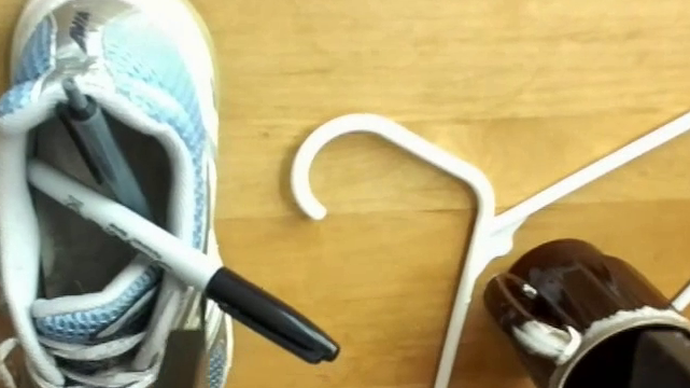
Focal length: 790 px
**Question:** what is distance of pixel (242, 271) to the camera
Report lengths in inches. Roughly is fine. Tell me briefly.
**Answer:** Along the camera's viewing axis, pixel (242, 271) is 16 inches out.

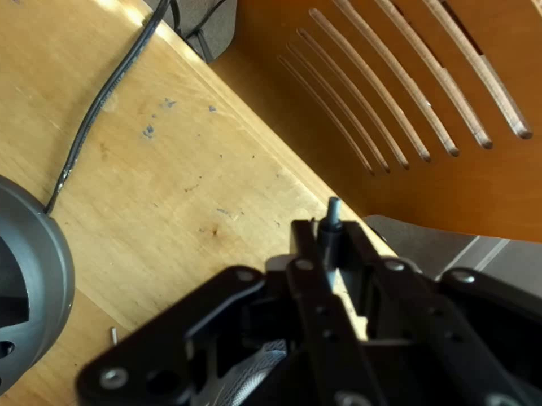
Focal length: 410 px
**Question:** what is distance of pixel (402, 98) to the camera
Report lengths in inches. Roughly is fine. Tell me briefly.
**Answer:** Along the camera's viewing axis, pixel (402, 98) is 17 inches out.

